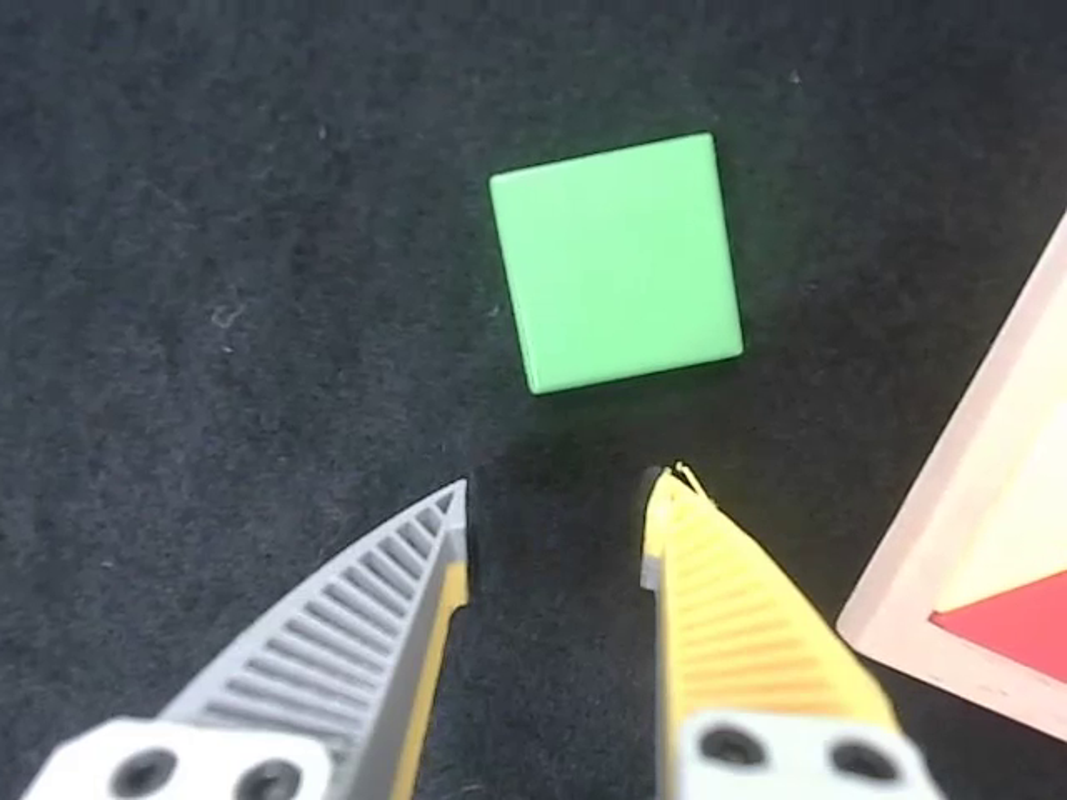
width of the green square tile? Tell me briefly. The width across the green square tile works out to 0.035 metres.
